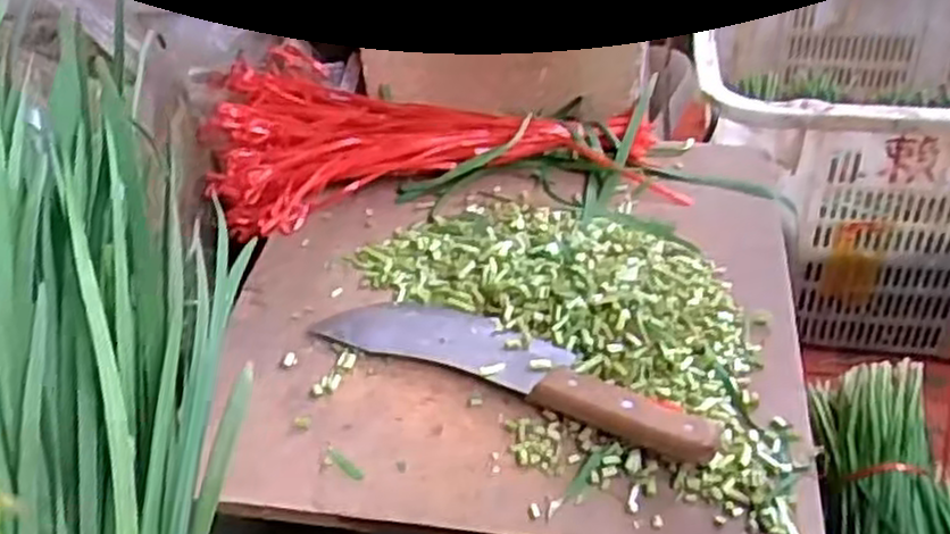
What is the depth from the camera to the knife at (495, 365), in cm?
61.5
